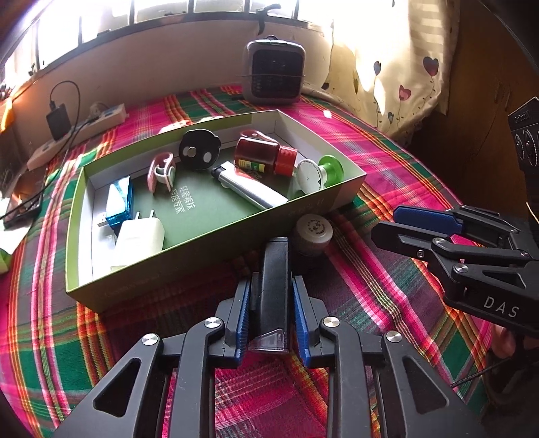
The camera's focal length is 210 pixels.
To reach the green box at pixel x=189, y=266, which way would the round cap at pixel x=312, y=232 need to slide across the image, right or left?
Answer:
Left
With the gripper fingers opening to 10 mm, is the round cap at pixel x=312, y=232 narrow enough to fit between them?
Answer:
No
